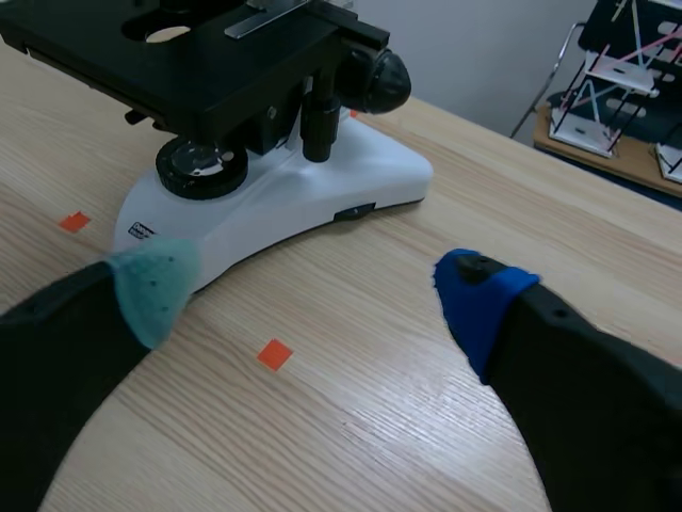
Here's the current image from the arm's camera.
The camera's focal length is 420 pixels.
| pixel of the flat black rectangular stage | [182, 54] |
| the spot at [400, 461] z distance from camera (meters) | 0.276 |
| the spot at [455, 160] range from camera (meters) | 0.478 |
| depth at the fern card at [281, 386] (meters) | No fern card in view |
